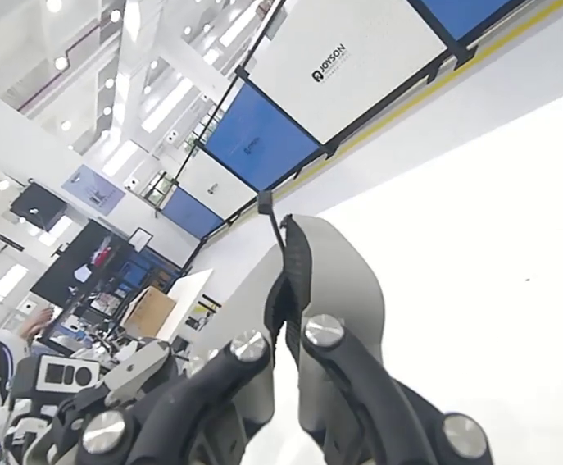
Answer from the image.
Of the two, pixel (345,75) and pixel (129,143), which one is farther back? pixel (129,143)
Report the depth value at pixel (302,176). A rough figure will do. I'd say 3.2 m.
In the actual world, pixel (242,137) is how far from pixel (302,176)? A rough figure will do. roughly 0.6 m
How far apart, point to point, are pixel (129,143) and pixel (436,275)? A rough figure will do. I get 6.0 m.
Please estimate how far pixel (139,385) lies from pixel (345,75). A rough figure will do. 2.3 m or so.
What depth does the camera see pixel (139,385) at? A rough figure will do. Close to 0.3 m.
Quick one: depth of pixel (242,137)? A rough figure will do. It's about 3.1 m away.
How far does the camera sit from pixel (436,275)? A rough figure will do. Its depth is about 0.4 m.
